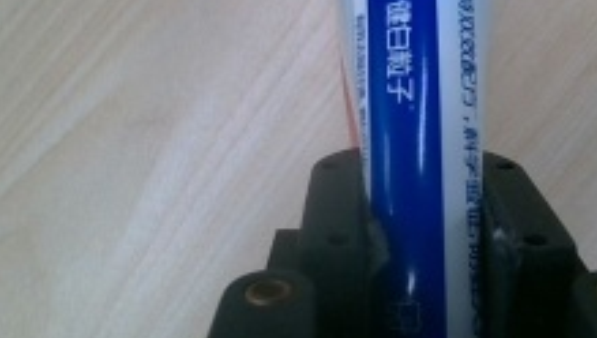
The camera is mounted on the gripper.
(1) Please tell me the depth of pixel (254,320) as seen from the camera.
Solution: Roughly 6.5 cm
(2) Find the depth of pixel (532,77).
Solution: Roughly 16.8 cm
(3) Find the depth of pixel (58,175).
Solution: Roughly 18.0 cm
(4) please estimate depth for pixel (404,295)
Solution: Roughly 8.0 cm
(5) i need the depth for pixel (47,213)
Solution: Roughly 18.1 cm
